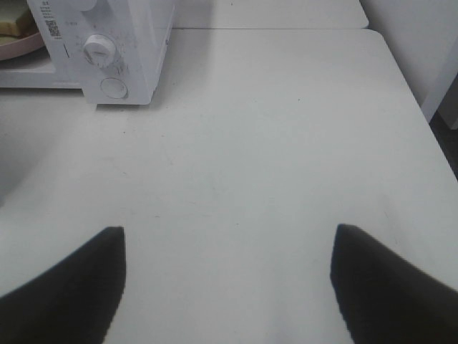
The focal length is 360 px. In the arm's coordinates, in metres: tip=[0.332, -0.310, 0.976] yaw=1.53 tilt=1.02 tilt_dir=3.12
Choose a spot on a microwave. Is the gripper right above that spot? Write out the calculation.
Microwave: pixel (137, 43)
Where the gripper would land: below the picture
Gap right in the picture ≈ -0.111 m
Gap up in the picture ≈ 0.336 m
Picture right, in the arm's axes = (cos(yaw), sin(yaw)) = (cos(1.53), sin(1.53)) = (0.041, 0.999)
Picture up, in the arm's axes = (-sin(yaw), cos(yaw)) = (-0.999, 0.041)
Move = gap right × picture right + gap up × picture up = -0.111 × (0.041, 0.999) + 0.336 × (-0.999, 0.041) = (-0.340, -0.097) m
Target = tip + move = (0.332, -0.310) + (-0.340, -0.097) = (-0.008, -0.407) m
Distance to move = √((-0.340)² + (-0.097)²) = 0.354 m
Lined up (within 0.02 m)? 0.354 ≥ 0.02, so no
